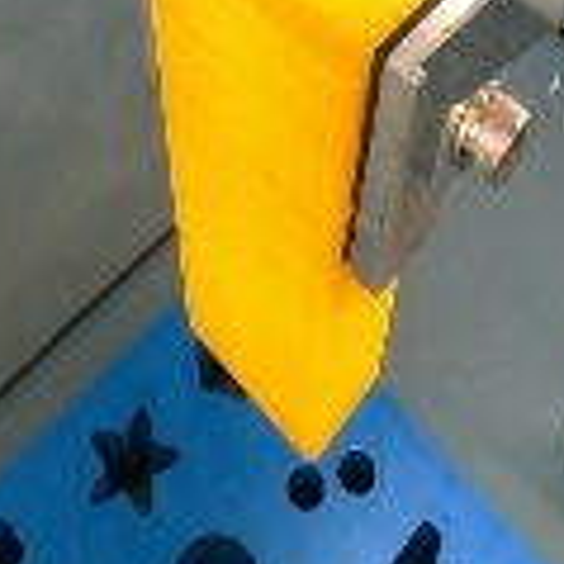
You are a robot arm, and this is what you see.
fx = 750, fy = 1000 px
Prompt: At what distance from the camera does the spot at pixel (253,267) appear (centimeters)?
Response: 15.6

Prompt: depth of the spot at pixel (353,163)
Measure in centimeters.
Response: 12.2

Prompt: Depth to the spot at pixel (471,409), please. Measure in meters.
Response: 0.446

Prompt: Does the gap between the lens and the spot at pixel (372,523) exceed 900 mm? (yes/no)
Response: no

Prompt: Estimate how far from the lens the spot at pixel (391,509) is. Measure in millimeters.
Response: 361

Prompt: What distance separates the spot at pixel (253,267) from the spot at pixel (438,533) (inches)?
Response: 9.3

